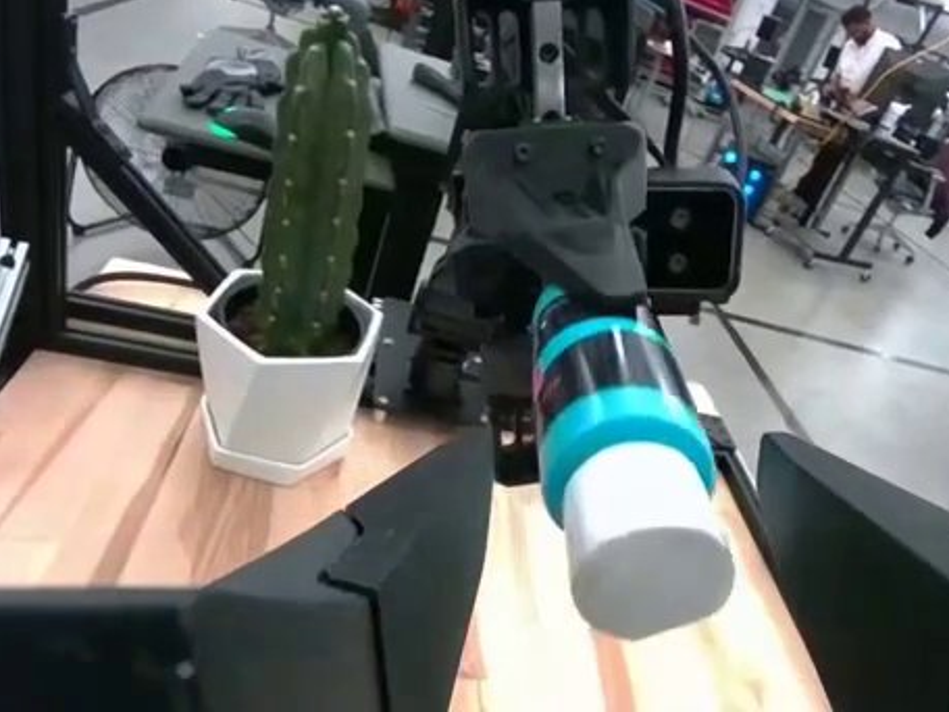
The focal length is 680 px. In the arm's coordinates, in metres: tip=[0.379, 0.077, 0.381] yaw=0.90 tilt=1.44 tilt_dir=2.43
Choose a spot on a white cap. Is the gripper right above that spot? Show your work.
White cap: at (650, 552)
Going straight down, the gripper lands at: (609, 494)
Gap right in the image ≈ 0.007 m
Gap up in the image ≈ -0.009 m
Image right, in the arm's axes = (cos(yaw), sin(yaw)) = (cos(0.90), sin(0.90)) = (0.622, 0.783)
Image up, in the arm's axes = (-sin(yaw), cos(yaw)) = (-0.783, 0.622)
Move = gap right * image right + gap up * image up = 0.007 * (0.622, 0.783) + (-0.009) * (-0.783, 0.622) = (0.011, 0.000) m
New position = tip + move = (0.379, 0.077) + (0.011, 0.000) = (0.390, 0.077) m
Distance to move = sqrt(0.011^2 + 0.000^2) = 0.011 m
Lined up (within 0.02 m)? 0.011 < 0.02, so yes
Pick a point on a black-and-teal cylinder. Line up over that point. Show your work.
Black-and-teal cylinder: at (612, 398)
Going straight down, the gripper lands at: (609, 494)
Gap right in the image ≈ 0.000 m
Gap up in the image ≈ 0.023 m
Image right, in the arm's axes = (cos(yaw), sin(yaw)) = (cos(0.90), sin(0.90)) = (0.622, 0.783)
Image up, in the arm's axes = (-sin(yaw), cos(yaw)) = (-0.783, 0.622)
Move = gap right * image right + gap up * image up = 0.000 * (0.622, 0.783) + 0.023 * (-0.783, 0.622) = (-0.018, 0.014) m
New position = tip + move = (0.379, 0.077) + (-0.018, 0.014) = (0.361, 0.091) m
Distance to move = sqrt((-0.018)^2 + 0.014^2) = 0.023 m
Lined up before the move (within 0.02 m)? 0.023 >= 0.02, so no
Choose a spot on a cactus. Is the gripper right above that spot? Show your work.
Cactus: at (317, 188)
Going straight down, the gripper lands at: (609, 494)
Gap right in the image ≈ -0.153 m
Gap up in the image ≈ 0.380 m
Image right, in the arm's axes = (cos(yaw), sin(yaw)) = (cos(0.90), sin(0.90)) = (0.622, 0.783)
Image up, in the arm's axes = (-sin(yaw), cos(yaw)) = (-0.783, 0.622)
Move = gap right * image right + gap up * image up = -0.153 * (0.622, 0.783) + 0.380 * (-0.783, 0.622) = (-0.393, 0.117) m
New position = tip + move = (0.379, 0.077) + (-0.393, 0.117) = (-0.014, 0.194) m
Distance to move = sqrt((-0.393)^2 + 0.117^2) = 0.410 m
Lined up (within 0.02 m)? 0.410 >= 0.02, so no
